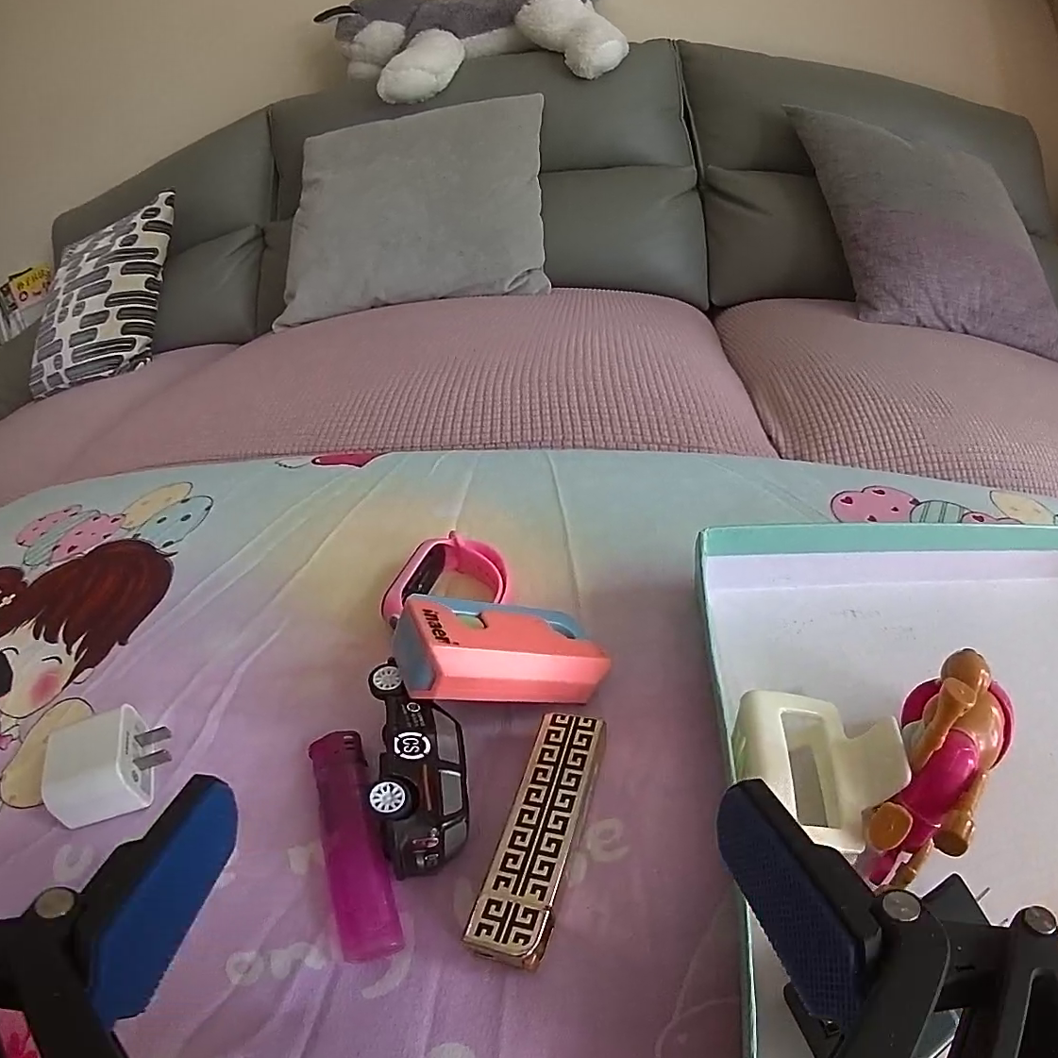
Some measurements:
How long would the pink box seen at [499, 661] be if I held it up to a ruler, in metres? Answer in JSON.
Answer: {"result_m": 0.074}
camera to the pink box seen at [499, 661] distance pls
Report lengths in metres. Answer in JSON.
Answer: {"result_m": 0.176}
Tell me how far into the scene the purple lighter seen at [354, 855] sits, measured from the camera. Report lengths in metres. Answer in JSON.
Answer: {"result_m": 0.163}
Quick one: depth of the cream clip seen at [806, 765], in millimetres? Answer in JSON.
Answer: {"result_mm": 139}
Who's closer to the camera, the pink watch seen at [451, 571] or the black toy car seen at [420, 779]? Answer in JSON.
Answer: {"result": "black toy car"}
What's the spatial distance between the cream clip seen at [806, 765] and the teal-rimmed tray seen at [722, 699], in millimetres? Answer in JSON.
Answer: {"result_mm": 32}
